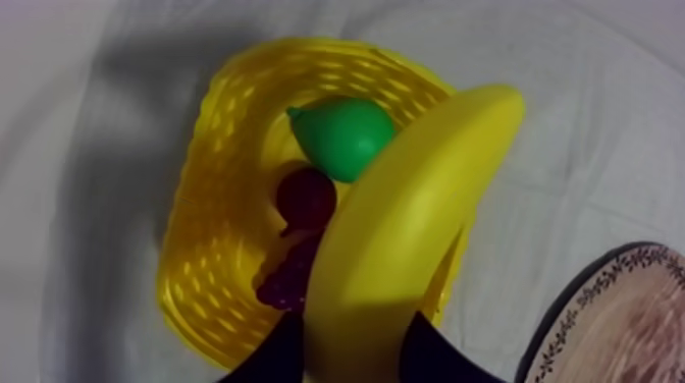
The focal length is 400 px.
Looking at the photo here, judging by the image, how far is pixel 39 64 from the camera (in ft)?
0.979

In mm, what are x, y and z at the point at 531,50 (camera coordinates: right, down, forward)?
(199, -152, 360)

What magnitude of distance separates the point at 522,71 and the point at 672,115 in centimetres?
24.1

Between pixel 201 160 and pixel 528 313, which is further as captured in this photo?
pixel 528 313

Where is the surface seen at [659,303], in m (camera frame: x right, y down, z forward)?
(0.407, 0.139, 0.371)

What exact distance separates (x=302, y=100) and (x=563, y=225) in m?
0.292

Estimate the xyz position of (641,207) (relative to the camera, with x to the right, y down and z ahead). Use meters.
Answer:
(0.356, 0.015, 0.369)

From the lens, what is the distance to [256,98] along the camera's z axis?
10.90 inches

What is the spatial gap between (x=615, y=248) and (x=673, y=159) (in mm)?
155

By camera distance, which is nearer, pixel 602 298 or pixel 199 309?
pixel 199 309

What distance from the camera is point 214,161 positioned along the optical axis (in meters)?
0.267

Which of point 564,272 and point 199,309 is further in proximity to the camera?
point 564,272

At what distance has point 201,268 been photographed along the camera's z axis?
0.272 metres

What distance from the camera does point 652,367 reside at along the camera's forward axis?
37.5cm

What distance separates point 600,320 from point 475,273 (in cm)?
18.1

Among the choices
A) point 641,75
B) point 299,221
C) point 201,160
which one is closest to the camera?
point 201,160

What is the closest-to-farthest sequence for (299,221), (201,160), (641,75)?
(201,160), (299,221), (641,75)

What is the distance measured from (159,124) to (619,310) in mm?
548

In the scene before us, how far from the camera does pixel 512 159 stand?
0.364 meters

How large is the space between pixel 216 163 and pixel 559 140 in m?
0.330

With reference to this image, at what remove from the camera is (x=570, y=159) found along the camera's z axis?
365 millimetres

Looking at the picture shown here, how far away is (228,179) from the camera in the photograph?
0.288 meters

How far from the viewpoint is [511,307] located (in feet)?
1.213
